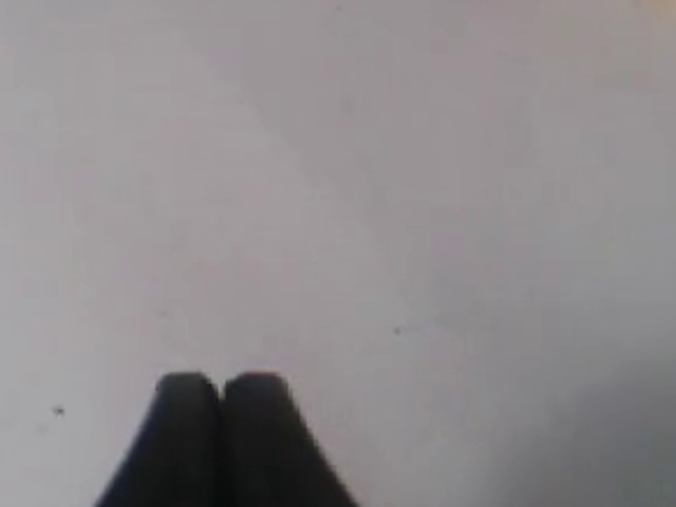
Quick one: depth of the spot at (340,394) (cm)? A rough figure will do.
21
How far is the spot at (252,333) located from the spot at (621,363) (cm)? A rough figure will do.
6
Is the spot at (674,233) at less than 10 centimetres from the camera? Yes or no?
No.
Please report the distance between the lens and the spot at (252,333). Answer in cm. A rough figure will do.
21
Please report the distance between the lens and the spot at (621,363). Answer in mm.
202
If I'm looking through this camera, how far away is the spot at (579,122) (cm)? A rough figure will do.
21
